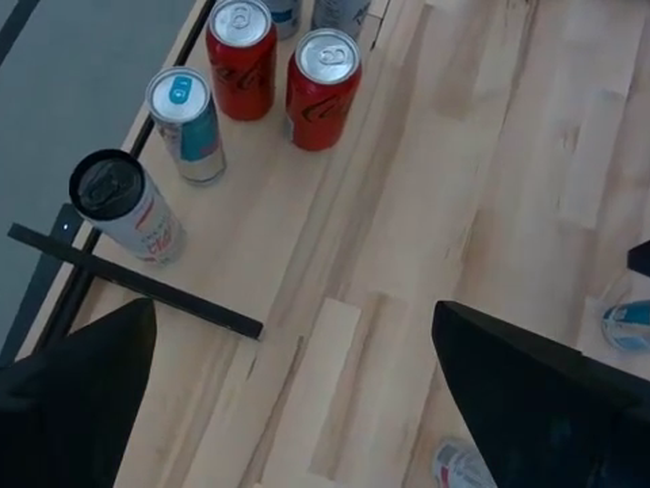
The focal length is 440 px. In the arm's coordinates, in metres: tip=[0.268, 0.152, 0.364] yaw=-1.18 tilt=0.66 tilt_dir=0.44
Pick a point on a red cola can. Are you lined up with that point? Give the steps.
Red cola can: pixel (241, 29)
Spot straight below the gripper: (293, 375)
Gap right in the picture ≈ -0.039 m
Gap up in the picture ≈ 0.282 m
Picture right, in the arm's axes = (cos(yaw), sin(yaw)) = (cos(-1.18), sin(-1.18)) = (0.381, -0.925)
Picture up, in the arm's axes = (-sin(yaw), cos(yaw)) = (0.925, 0.381)
Move = gap right × picture right + gap up × picture up = -0.039 × (0.381, -0.925) + 0.282 × (0.925, 0.381) = (0.246, 0.144) m
Target = tip + move = (0.268, 0.152) + (0.246, 0.144) = (0.514, 0.296) m
Length of the move = √(0.246² + 0.144²) = 0.285 m
Lined up (within 0.02 m)? 0.285 ≥ 0.02, so no
